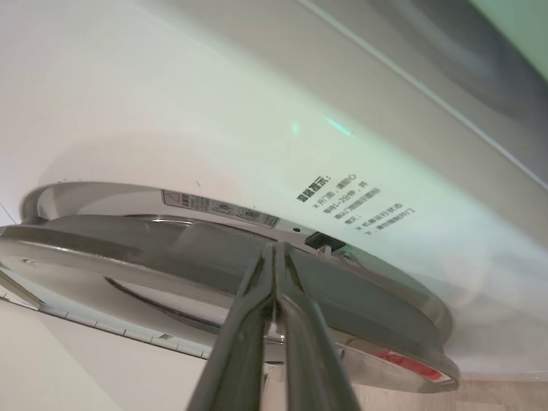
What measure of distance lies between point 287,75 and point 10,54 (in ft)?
0.318

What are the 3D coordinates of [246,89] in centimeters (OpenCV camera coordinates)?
(-0.8, -3.5, 8.4)

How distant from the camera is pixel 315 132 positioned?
9.2 cm

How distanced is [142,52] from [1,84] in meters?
0.072

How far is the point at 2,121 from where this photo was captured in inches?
4.89

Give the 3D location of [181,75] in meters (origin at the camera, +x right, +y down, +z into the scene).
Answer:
(-0.028, -0.040, 0.084)

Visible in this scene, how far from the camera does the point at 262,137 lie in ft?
0.322

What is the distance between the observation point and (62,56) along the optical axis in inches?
3.45

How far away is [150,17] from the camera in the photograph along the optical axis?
2.80 inches

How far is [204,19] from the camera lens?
0.228 ft

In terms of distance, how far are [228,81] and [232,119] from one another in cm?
1.4

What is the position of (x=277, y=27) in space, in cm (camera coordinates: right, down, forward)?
(0.1, -4.6, 7.1)

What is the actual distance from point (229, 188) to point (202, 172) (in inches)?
0.51

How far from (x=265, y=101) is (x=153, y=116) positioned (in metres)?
0.044

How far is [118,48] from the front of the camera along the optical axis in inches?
3.18

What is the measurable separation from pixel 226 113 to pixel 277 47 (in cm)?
2.8

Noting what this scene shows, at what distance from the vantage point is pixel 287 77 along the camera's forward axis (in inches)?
3.11

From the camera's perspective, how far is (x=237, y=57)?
0.076 meters
